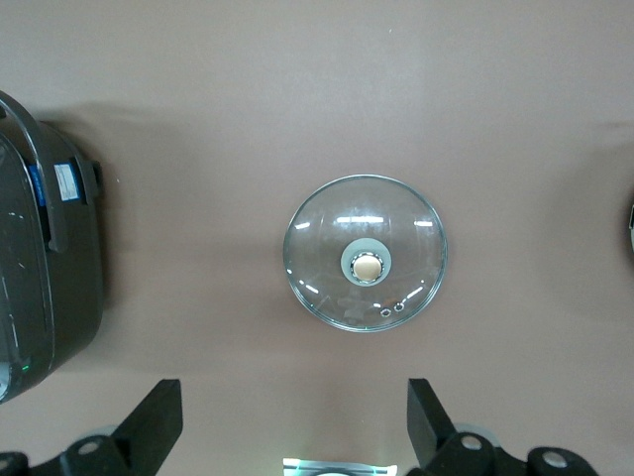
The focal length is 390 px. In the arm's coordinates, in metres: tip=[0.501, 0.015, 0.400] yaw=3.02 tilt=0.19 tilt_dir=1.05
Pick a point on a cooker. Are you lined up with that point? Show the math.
Cooker: at (46, 269)
Going straight down, the gripper lands at: (333, 213)
Gap right in the image ≈ -0.325 m
Gap up in the image ≈ -0.033 m
Image right, in the arm's axes = (cos(yaw), sin(yaw)) = (cos(3.02), sin(3.02)) = (-0.993, 0.121)
Image up, in the arm's axes = (-sin(yaw), cos(yaw)) = (-0.121, -0.993)
Move = gap right * image right + gap up * image up = -0.325 * (-0.993, 0.121) + (-0.033) * (-0.121, -0.993) = (0.327, -0.007) m
New position = tip + move = (0.501, 0.015) + (0.327, -0.007) = (0.828, 0.008) m
Distance to move = sqrt(0.327^2 + (-0.007)^2) = 0.327 m
Lined up (within 0.02 m)? 0.327 >= 0.02, so no
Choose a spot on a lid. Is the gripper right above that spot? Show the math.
Lid: at (366, 251)
Going straight down, the gripper lands at: (333, 213)
Gap right in the image ≈ 0.048 m
Gap up in the image ≈ -0.054 m
Image right, in the arm's axes = (cos(yaw), sin(yaw)) = (cos(3.02), sin(3.02)) = (-0.993, 0.121)
Image up, in the arm's axes = (-sin(yaw), cos(yaw)) = (-0.121, -0.993)
Move = gap right * image right + gap up * image up = 0.048 * (-0.993, 0.121) + (-0.054) * (-0.121, -0.993) = (-0.041, 0.059) m
New position = tip + move = (0.501, 0.015) + (-0.041, 0.059) = (0.460, 0.074) m
Distance to move = sqrt((-0.041)^2 + 0.059^2) = 0.072 m
Lined up (within 0.02 m)? 0.072 >= 0.02, so no
